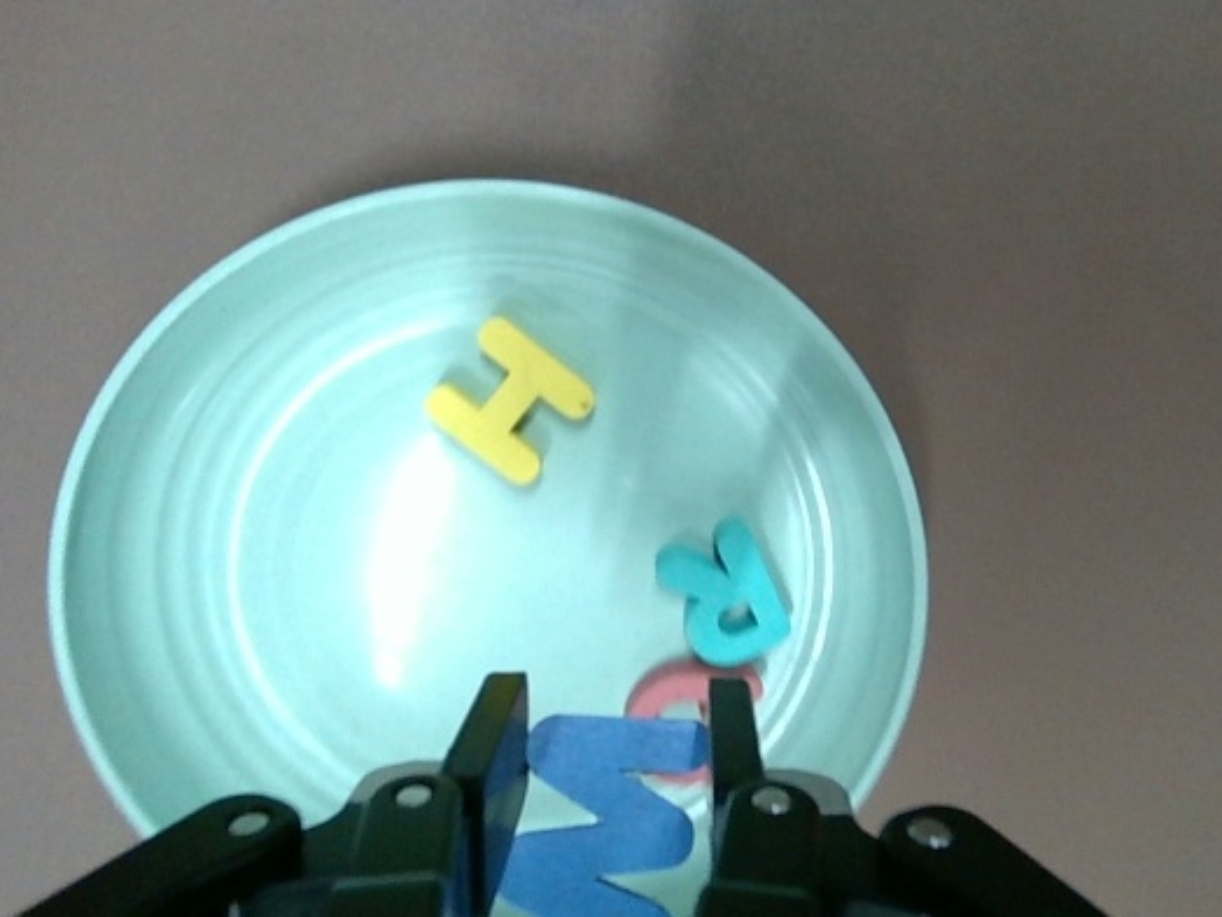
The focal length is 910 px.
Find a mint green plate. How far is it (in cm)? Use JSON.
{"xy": [295, 577], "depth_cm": 22.6}
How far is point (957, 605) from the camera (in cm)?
24.6
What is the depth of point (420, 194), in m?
0.18
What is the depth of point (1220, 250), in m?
0.23
